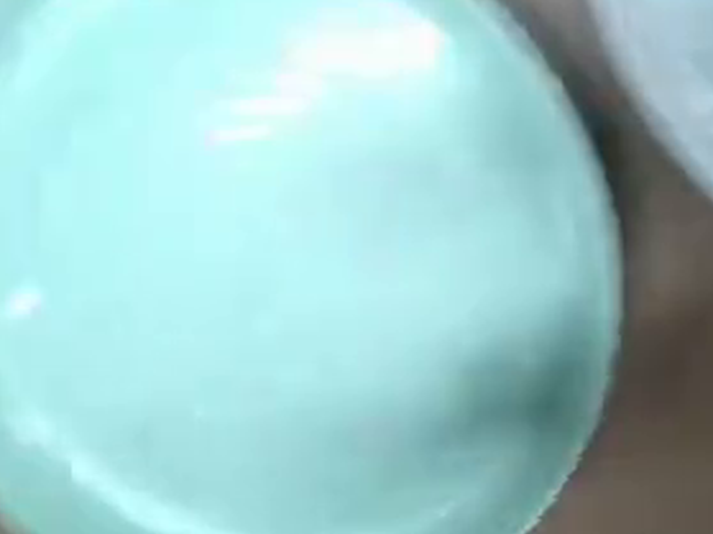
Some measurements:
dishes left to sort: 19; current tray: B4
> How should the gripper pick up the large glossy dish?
Grip it gently but firmly by the rim, since its smooth surface could be slippery.
> What's the z-distance of the spot at (x=126, y=208) from the camera in mm? Just the number.
268
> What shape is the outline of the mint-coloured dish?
Its outline is round, though part of it is cut off by the edge of the photo.
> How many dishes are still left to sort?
There are 19 dishes left to sort.
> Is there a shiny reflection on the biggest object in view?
Yes, bright light is reflecting off its glossy surface.
> Tell me by how much the mint green plate located at (x=251, y=254) is farther from the camera than the spot at (x=609, y=302). Use mm. Just the number.
41
